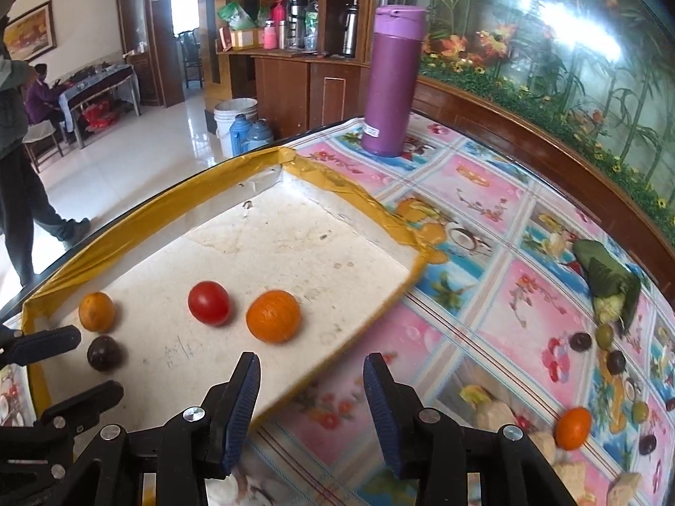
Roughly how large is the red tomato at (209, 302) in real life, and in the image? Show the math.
Real size ≈ 3.4 cm
Opposite edges: (196, 283), (224, 325)
Apparent size = sqrt((224 - 196)^2 + (325 - 283)^2) = 50 px
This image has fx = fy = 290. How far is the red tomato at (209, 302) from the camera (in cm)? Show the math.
Depth = focal length * real size / apparent size = 290 * 3.4 / 50 = 19.7 cm
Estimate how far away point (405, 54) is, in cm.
24.9
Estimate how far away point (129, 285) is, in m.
0.219
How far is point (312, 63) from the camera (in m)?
1.047
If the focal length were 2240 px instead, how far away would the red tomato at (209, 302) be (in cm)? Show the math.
Depth = focal length * real size / apparent size = 2240 * 3.4 / 50 = 152.3 cm
